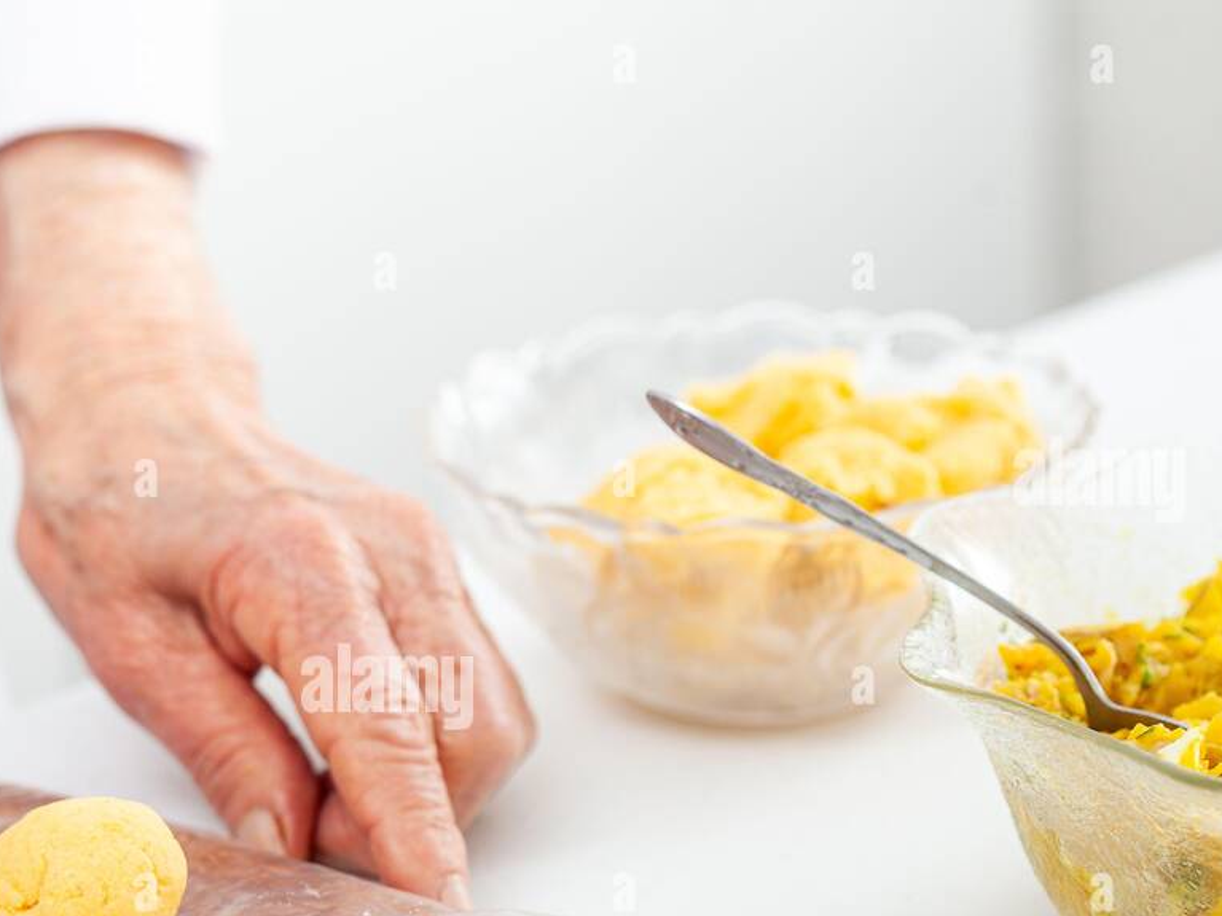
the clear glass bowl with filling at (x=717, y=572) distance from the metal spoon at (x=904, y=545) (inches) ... 3.7
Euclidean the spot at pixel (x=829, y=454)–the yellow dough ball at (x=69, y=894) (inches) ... 11.5
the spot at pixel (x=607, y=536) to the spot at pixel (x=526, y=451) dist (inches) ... 6.2
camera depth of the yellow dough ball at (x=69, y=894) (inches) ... 31.7
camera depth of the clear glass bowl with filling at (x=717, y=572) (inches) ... 37.3
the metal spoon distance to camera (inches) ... 33.9
